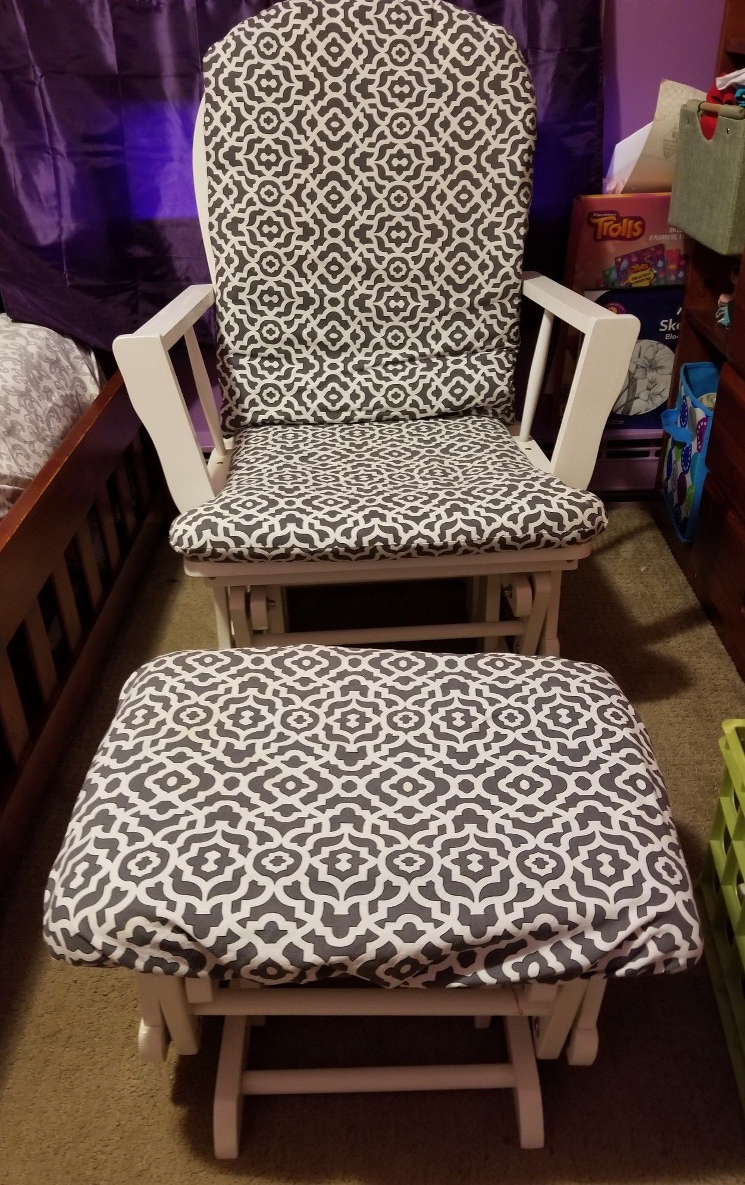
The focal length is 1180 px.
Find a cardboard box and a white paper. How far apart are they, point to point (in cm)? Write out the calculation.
Cardboard box: at (624, 243), depth ≈ 185.1 cm
White paper: at (651, 146), depth ≈ 184.1 cm
Gap in the image plane ≈ 15.5 cm
Depth gap = 185.1 - 184.1 = 1.0 cm
Straight-line distance = √(gap in the image plane² + depth gap²) = √(15.5² + 1.0²) = 15.5 cm
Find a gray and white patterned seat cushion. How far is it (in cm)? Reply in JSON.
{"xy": [371, 826], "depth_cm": 106.9}
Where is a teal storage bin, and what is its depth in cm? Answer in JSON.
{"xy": [688, 443], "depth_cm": 181.5}
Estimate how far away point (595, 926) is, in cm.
102.6
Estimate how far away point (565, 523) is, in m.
1.379
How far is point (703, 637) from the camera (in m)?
1.733
